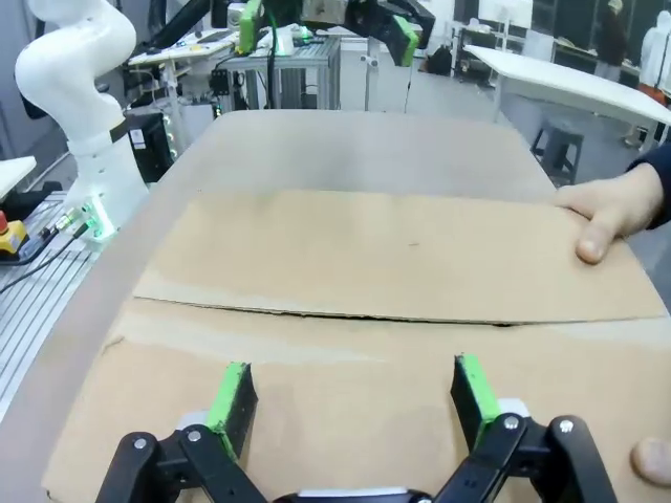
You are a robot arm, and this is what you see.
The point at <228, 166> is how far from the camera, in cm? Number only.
53.5
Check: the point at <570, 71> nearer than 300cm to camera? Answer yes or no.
yes
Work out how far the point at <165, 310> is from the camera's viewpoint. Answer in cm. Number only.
19.5
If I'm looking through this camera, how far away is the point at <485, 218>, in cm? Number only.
25.7
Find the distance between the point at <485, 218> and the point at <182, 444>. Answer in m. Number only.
0.237
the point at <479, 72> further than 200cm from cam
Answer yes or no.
yes
